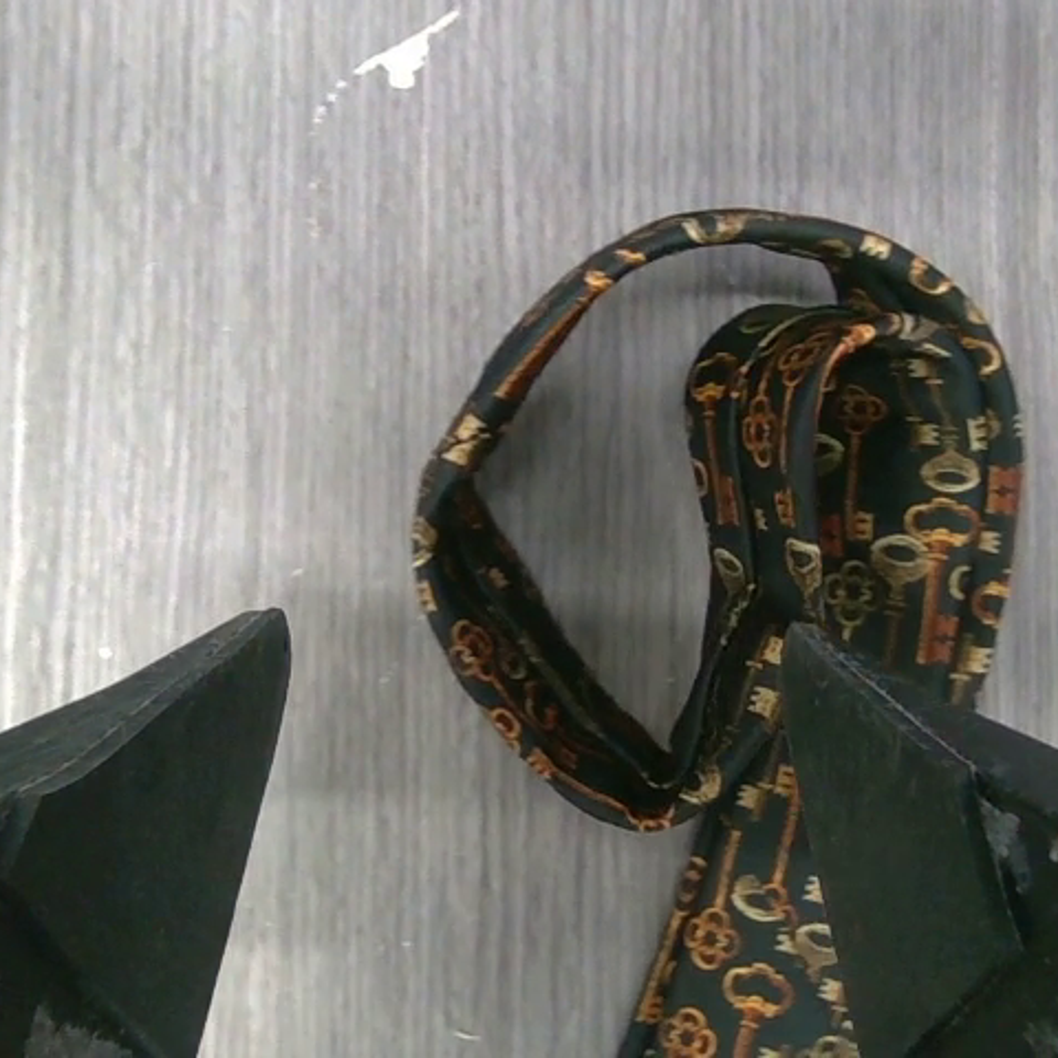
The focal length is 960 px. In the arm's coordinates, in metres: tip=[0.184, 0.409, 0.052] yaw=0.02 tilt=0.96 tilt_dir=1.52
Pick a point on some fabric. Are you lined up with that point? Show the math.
Fabric: pixel (847, 402)
Spot straight below the gripper: (516, 635)
Error right in the image ≈ 0.062 m
Error up in the image ≈ 0.044 m
Image right, in the arm's axes = (cos(yaw), sin(yaw)) = (cos(0.02), sin(0.02)) = (1.000, 0.020)
Image up, in the arm's axes = (-sin(yaw), cos(yaw)) = (-0.020, 1.000)
Move = error right × image right + error up × image up = 0.062 × (1.000, 0.020) + 0.044 × (-0.020, 1.000) = (0.061, 0.045) m
New position = tip + move = (0.184, 0.409) + (0.061, 0.045) = (0.245, 0.454) m
Distance to move = √(0.061² + 0.045²) = 0.076 m
Lined up (within 0.02 m)? 0.076 ≥ 0.02, so no
